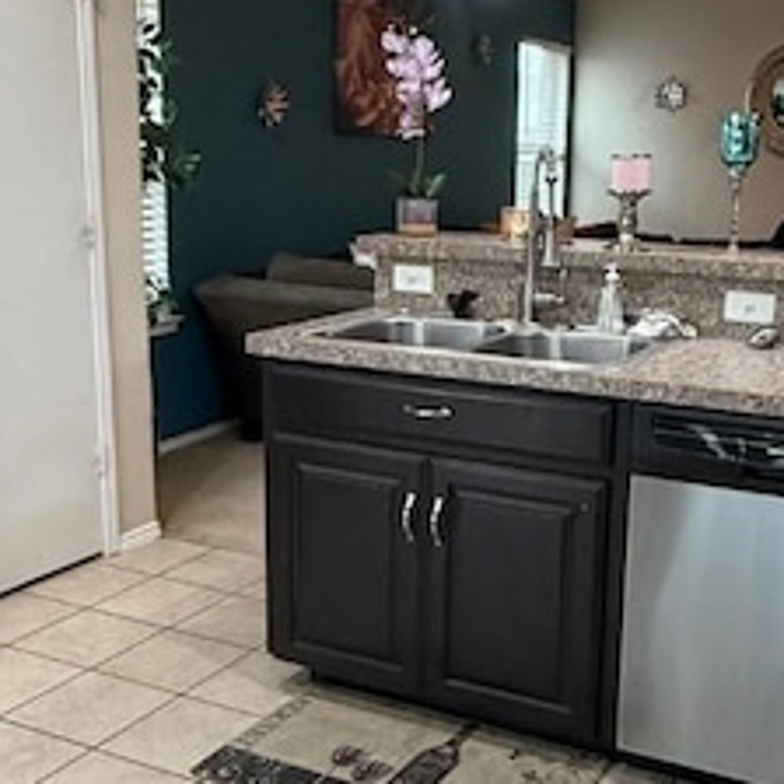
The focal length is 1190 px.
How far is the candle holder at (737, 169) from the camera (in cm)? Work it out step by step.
Endpoints: (727, 111), (737, 250)
Actual size: about 34.1 cm
Size in pixels = sqrt((737 - 727)^2 + (250 - 111)^2) = 139 px
Distance = focal length * actual size / size in pixels = 1190 * 34.1 / 139 = 291.9 cm
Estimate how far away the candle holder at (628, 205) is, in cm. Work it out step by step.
Endpoints: (633, 152), (624, 252)
Actual size: about 24.7 cm
Size in pixels = sqrt((633 - 624)^2 + (252 - 152)^2) = 100 px
Distance = focal length * actual size / size in pixels = 1190 * 24.7 / 100 = 293.9 cm
